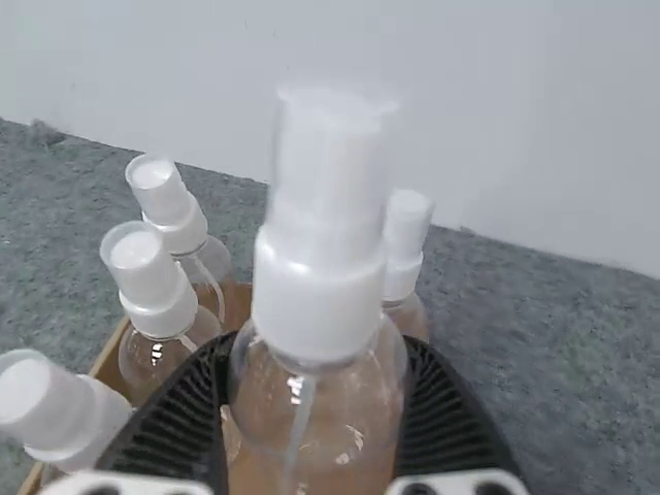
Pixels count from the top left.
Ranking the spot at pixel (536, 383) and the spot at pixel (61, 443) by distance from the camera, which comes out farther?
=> spot at pixel (536, 383)
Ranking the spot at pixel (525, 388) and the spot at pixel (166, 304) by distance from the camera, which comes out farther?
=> spot at pixel (525, 388)
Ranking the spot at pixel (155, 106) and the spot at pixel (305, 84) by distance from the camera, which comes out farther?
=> spot at pixel (155, 106)
